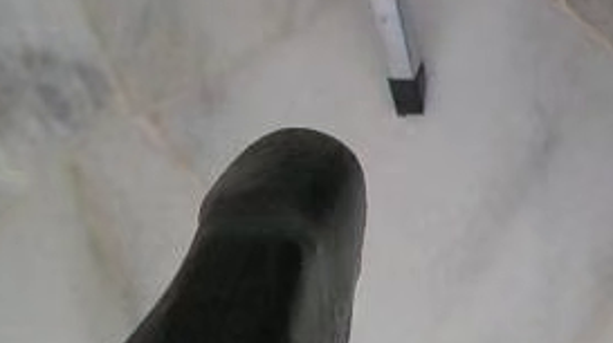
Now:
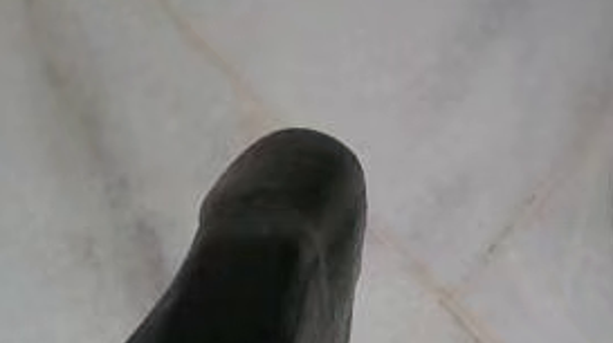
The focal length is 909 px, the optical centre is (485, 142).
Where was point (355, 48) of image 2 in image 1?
[384, 221]
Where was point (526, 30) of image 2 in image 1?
[548, 202]
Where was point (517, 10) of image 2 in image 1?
[539, 183]
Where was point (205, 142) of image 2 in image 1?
hidden
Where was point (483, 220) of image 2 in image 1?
out of view
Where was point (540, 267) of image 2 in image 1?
out of view
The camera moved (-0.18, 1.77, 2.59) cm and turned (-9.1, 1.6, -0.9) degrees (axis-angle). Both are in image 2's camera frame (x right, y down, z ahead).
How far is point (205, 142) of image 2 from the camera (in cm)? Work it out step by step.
Match in image 1: hidden, so can't triangulate
Depth by eye ≈ 64.5 cm
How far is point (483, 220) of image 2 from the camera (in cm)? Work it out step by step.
Match in image 1: out of view, so can't triangulate
Depth by eye ≈ 62.2 cm
